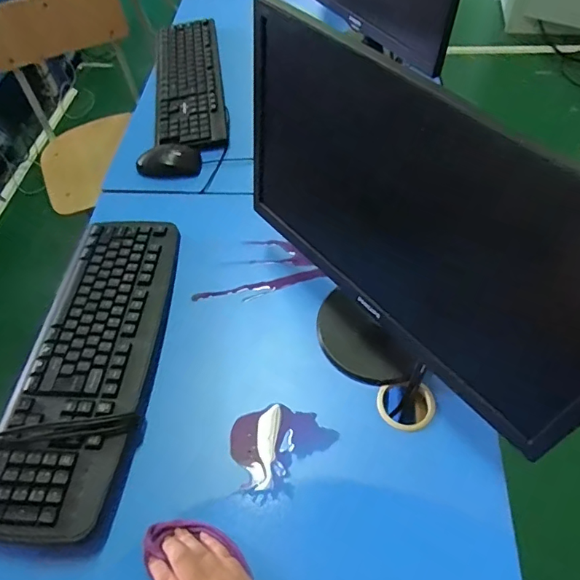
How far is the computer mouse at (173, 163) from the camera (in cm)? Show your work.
Opposite edges: (136, 162), (201, 162)
Physical size ~ 11.6 cm
Apparent size = 201 - 136 = 65 px
Focal length ~ 480 px
Distance from the camera = focal length * physical size / apparent size = 480 * 11.6 / 65 = 85.7 cm
